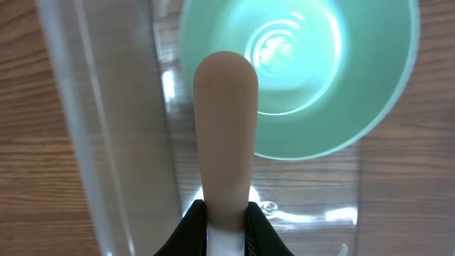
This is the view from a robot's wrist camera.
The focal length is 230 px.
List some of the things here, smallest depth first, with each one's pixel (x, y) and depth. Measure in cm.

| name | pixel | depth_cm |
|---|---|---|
| green plastic bowl | [328, 72] | 16.1 |
| clear plastic container | [128, 105] | 18.7 |

